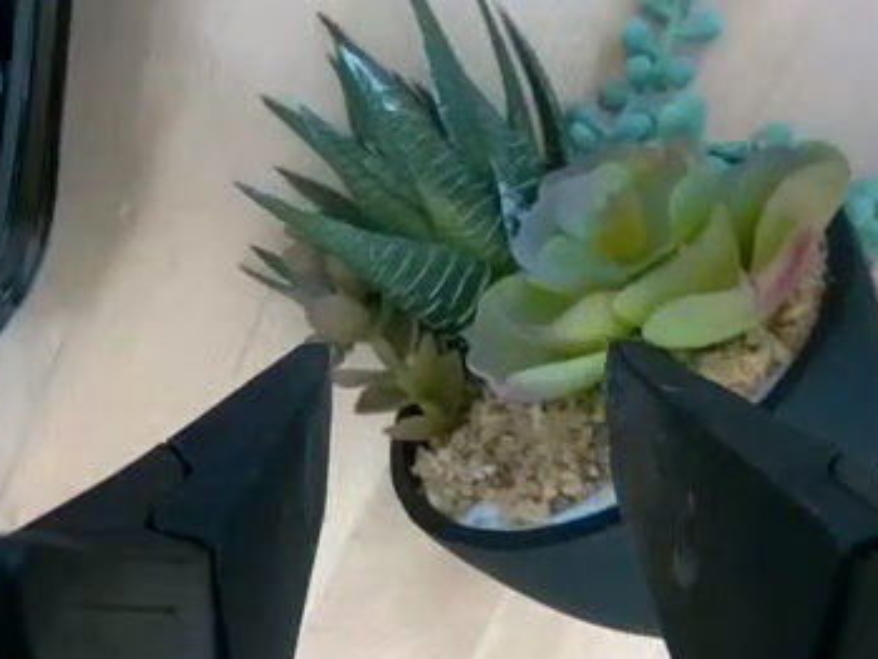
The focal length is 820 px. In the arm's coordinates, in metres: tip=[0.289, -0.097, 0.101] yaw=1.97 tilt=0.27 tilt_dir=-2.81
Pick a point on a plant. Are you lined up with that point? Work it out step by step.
Plant: pixel (569, 293)
Where the gripper would land: (415, 305)
Offset right in the image ≈ 0.024 m
Offset up in the image ≈ 0.008 m
Image right, in the arm's axes = (cos(yaw), sin(yaw)) = (cos(1.97), sin(1.97)) = (-0.389, 0.921)
Image up, in the arm's axes = (-sin(yaw), cos(yaw)) = (-0.921, -0.389)
Move = offset right × image right + offset up × image up = 0.024 × (-0.389, 0.921) + 0.008 × (-0.921, -0.389) = (-0.017, 0.019) m
New position = tip + move = (0.289, -0.097) + (-0.017, 0.019) = (0.272, -0.078) m
Length of the move = √((-0.017)² + 0.019²) = 0.025 m
Lined up (within 0.02 m)? 0.025 ≥ 0.02, so no
